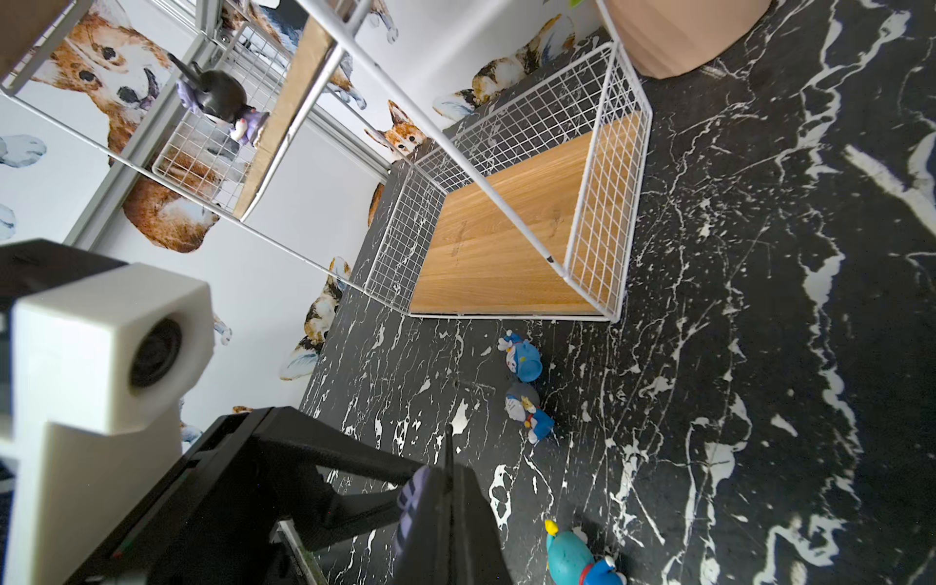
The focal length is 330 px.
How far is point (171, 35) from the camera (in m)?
0.62
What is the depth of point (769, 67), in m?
0.25
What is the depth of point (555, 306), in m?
0.29
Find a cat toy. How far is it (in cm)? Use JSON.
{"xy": [212, 94], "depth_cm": 23.0}
